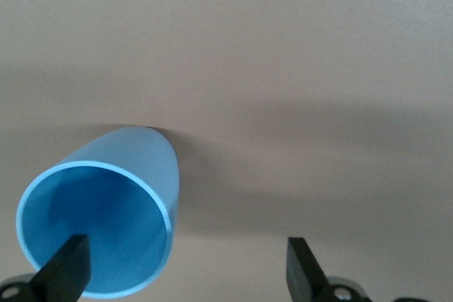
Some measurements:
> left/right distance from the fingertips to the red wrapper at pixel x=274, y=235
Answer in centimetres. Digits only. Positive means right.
not in this picture
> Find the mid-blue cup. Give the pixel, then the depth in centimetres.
x=100, y=215, 23 centimeters
